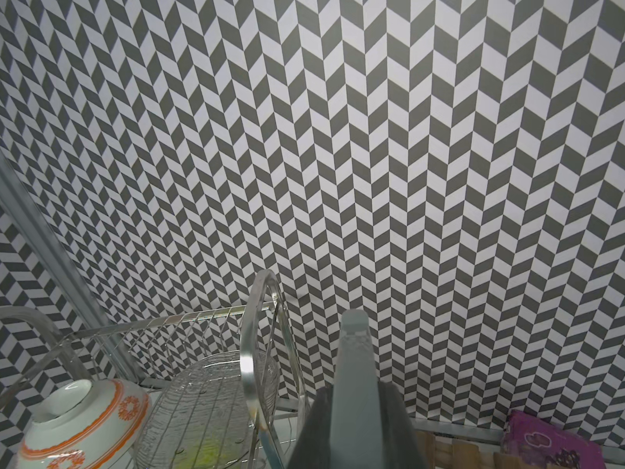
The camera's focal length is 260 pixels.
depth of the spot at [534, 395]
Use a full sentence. From the viewpoint of this photo, the spot at [534, 395] is 43.8 centimetres away.
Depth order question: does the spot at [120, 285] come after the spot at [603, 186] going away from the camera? yes
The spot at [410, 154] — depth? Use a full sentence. Measured from the camera, the spot at [410, 154] is 32.7 centimetres away.
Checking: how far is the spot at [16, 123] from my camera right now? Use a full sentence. From the lens, the spot at [16, 123] is about 45.1 centimetres away.
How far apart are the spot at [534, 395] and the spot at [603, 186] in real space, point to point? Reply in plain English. Straight-line distance, the spot at [534, 395] to the spot at [603, 186]: 36.2 centimetres.
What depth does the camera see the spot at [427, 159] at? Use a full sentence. The estimated depth of the spot at [427, 159] from the camera is 32.5 centimetres.
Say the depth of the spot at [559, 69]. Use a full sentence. The z-distance from the camera to the spot at [559, 69] is 25.0 centimetres.
